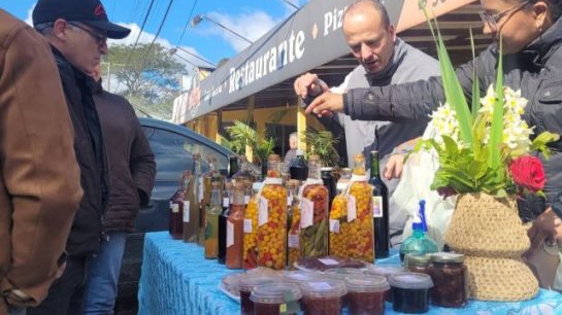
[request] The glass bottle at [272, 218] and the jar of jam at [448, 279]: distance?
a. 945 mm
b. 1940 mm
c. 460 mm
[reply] c.
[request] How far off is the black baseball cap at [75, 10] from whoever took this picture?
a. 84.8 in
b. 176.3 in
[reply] a.
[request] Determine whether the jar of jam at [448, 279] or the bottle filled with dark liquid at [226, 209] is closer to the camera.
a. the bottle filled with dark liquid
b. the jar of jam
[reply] b.
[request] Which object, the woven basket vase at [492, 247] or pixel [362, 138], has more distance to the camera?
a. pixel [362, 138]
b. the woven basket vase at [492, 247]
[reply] a.
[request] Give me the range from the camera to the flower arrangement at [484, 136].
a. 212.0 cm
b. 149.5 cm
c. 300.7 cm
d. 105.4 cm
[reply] b.
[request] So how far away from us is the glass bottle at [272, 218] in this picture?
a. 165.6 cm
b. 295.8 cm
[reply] a.
